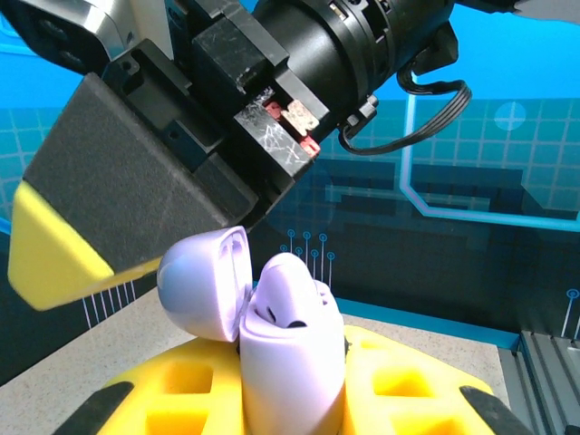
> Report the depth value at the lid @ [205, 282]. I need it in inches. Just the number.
2.5
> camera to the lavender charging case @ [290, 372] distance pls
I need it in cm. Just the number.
5.8
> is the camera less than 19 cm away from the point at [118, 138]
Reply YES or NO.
YES.
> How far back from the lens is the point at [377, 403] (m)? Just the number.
0.057
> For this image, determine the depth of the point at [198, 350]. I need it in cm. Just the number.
7.1
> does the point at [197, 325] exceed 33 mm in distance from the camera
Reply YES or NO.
YES.
